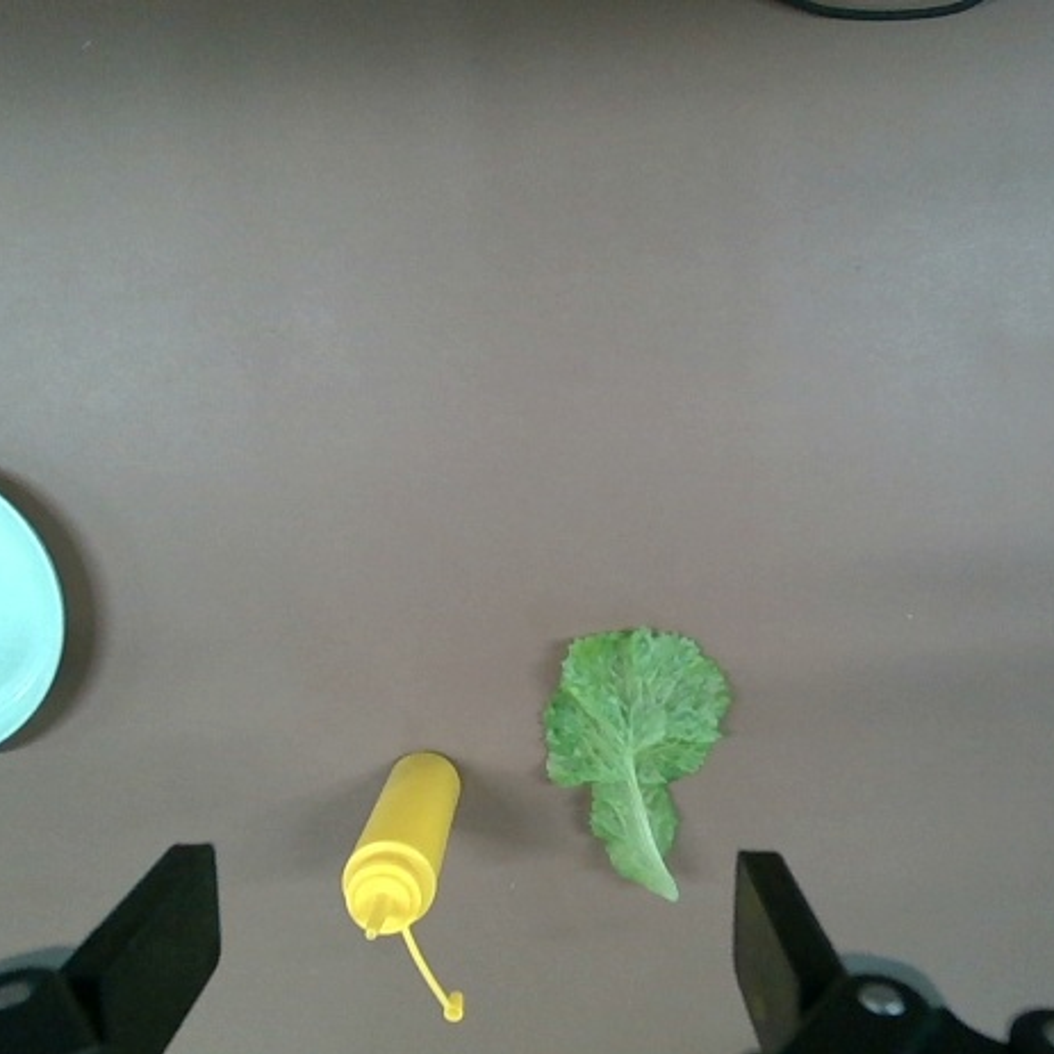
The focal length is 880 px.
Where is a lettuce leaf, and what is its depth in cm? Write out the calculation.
Location: (636, 711)
Opposite edges: (602, 838), (657, 633)
Span in the image = √((657 - 602)² + (838 - 633)²) = 212 px
Real span ≈ 13.6 cm
Distance = focal length × real span / span in the image = 880 × 13.6 / 212 = 56.5 cm
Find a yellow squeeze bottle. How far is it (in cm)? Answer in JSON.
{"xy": [392, 870], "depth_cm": 43.2}
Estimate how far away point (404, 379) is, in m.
0.542
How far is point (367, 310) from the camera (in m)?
0.536
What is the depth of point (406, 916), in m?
0.431
